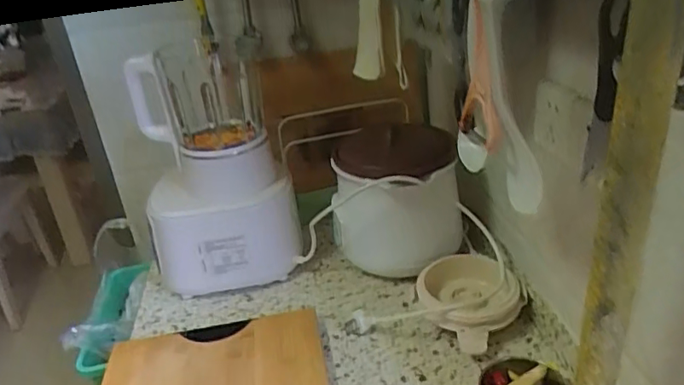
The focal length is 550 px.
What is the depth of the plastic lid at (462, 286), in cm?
78.0
